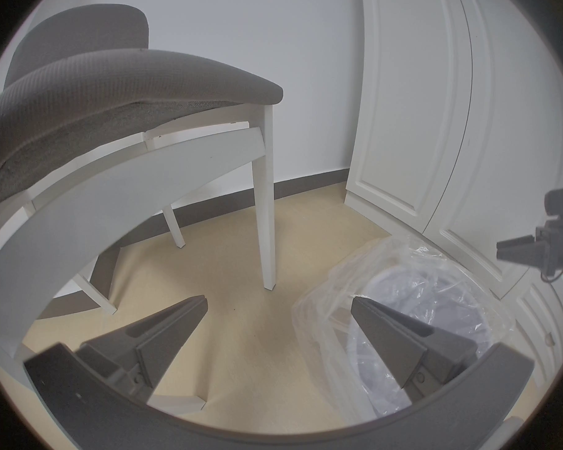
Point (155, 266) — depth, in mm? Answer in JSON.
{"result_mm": 449}

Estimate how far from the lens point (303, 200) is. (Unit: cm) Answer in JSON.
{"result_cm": 81.7}

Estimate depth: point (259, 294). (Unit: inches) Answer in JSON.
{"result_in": 16.1}

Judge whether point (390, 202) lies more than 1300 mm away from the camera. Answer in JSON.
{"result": false}

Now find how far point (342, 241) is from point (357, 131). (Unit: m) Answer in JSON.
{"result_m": 0.462}

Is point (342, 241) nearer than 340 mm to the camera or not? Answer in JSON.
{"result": false}

